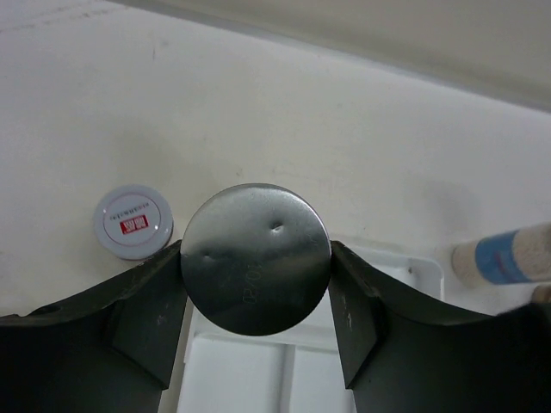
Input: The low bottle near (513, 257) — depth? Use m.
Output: approximately 0.350 m
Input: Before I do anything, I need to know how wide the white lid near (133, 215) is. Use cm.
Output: approximately 6.0 cm
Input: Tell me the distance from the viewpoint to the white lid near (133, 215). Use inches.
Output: approximately 10.7 in
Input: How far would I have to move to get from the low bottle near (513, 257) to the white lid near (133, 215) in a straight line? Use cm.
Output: approximately 37.9 cm
